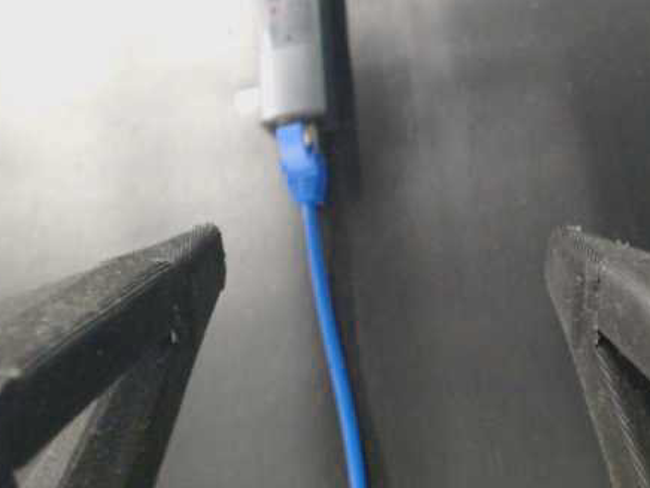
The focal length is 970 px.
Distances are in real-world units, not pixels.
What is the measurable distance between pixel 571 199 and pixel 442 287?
0.05 m

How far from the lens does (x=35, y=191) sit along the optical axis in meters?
0.33

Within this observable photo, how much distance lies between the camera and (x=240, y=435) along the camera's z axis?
0.29 metres

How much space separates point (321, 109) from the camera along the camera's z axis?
29.4 cm

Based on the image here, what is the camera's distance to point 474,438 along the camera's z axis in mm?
272

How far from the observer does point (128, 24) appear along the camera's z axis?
338 millimetres

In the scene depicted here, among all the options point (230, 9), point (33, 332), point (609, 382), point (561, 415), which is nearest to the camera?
point (33, 332)

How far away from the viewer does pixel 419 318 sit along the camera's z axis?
286mm

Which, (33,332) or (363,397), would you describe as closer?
(33,332)

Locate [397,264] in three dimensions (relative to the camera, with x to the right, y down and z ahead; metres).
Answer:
(0.022, 0.006, 0.292)

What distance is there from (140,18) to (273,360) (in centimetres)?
13.1

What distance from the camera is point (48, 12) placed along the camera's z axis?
13.67 inches

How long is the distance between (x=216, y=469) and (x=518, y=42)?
6.32 inches

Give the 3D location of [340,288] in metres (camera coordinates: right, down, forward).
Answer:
(0.005, 0.014, 0.294)

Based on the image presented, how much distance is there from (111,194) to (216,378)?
7.2 centimetres

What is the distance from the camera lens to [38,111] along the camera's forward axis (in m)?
0.34

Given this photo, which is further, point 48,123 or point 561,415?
point 48,123

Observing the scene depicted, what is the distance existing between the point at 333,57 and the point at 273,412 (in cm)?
11.5

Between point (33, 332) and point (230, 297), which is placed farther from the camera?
point (230, 297)

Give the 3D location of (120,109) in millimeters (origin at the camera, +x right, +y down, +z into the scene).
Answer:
(-69, -45, 329)

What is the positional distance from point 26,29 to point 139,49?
4.5 cm

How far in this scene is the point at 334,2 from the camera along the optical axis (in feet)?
1.06

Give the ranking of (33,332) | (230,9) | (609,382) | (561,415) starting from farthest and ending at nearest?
(230,9), (561,415), (609,382), (33,332)
